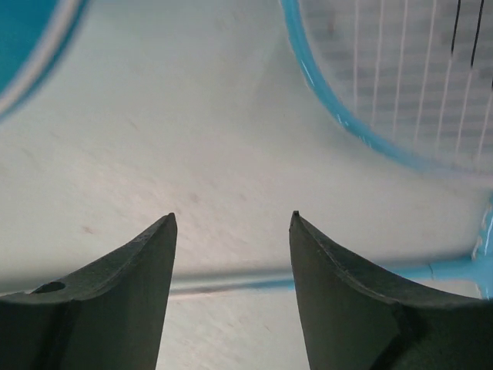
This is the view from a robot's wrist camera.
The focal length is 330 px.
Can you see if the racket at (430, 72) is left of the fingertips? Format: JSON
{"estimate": false}
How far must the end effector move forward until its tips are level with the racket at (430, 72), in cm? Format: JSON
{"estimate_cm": 5.5}
